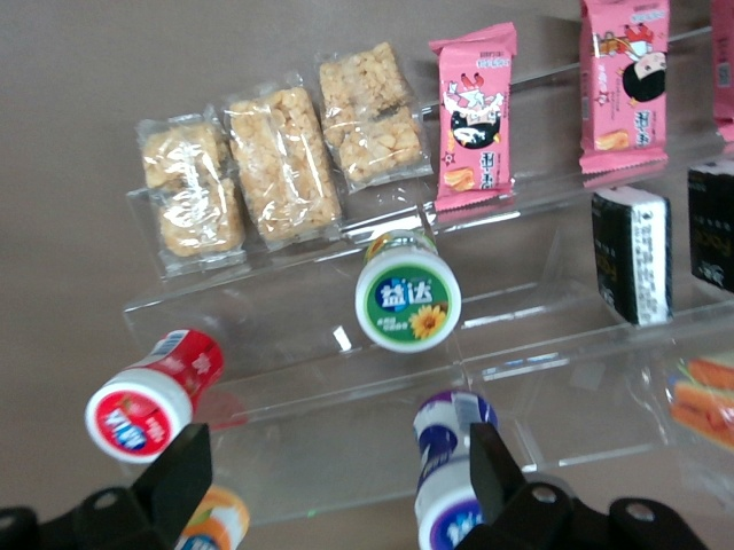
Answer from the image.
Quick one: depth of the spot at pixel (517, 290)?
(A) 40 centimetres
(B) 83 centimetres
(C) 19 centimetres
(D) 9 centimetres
A
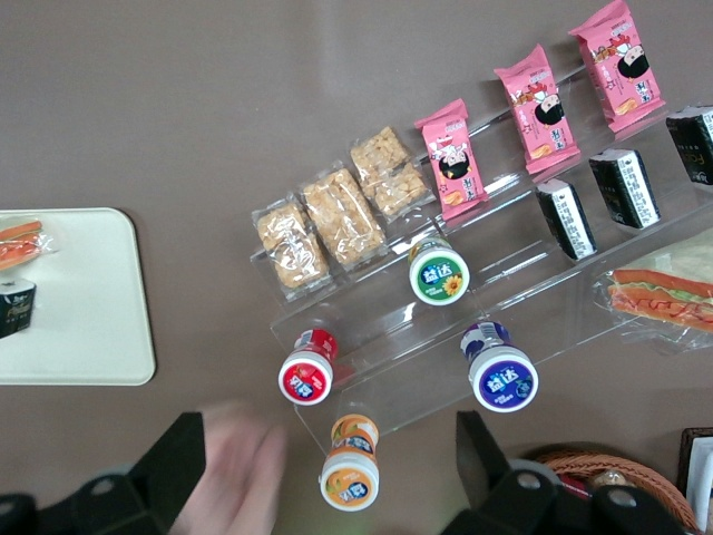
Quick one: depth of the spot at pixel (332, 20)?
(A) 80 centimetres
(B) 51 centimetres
B
